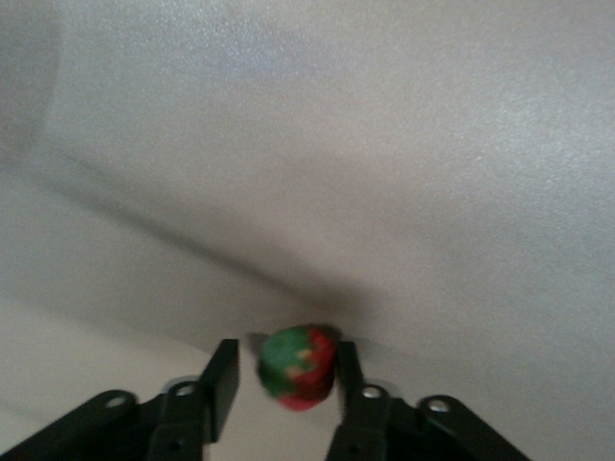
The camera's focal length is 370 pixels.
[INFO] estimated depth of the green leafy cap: 14.2 cm.
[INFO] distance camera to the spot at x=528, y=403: 16.2 cm.
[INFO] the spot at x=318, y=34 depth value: 12.8 cm.
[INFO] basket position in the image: Not in frame.
